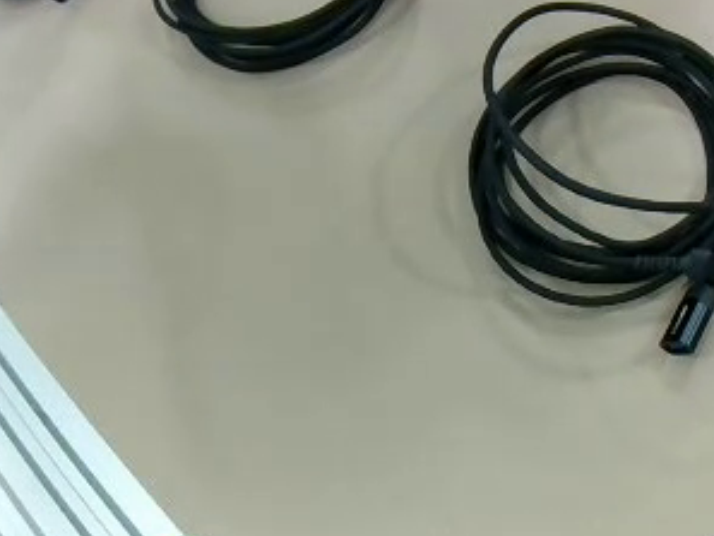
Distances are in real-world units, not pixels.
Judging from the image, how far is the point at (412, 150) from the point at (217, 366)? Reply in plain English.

~14.3 cm

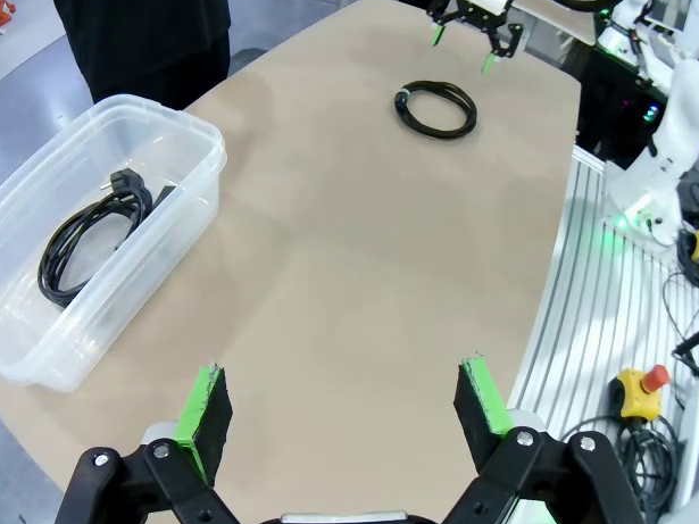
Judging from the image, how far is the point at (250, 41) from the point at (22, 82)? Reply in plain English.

~166.0 cm

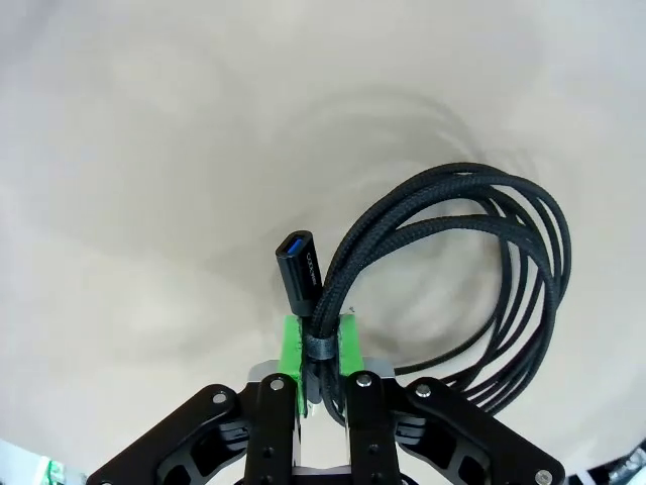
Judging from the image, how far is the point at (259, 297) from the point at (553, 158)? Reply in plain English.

~17.4 cm

